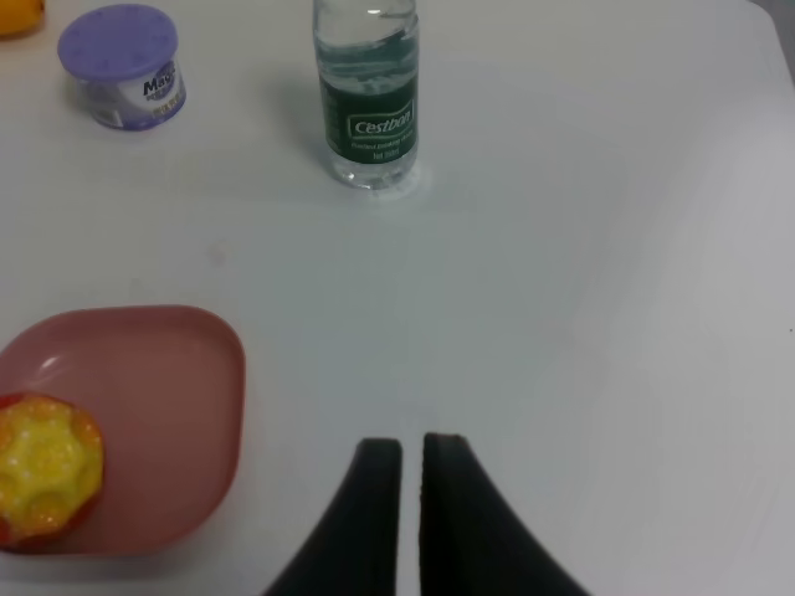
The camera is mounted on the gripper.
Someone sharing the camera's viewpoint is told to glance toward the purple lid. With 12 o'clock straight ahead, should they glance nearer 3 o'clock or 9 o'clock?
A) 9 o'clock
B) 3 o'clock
A
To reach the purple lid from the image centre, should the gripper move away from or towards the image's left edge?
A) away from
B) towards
B
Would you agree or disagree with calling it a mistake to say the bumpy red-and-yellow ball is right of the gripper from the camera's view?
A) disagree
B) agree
B
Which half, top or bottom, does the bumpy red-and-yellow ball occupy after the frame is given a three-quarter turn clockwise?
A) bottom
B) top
A
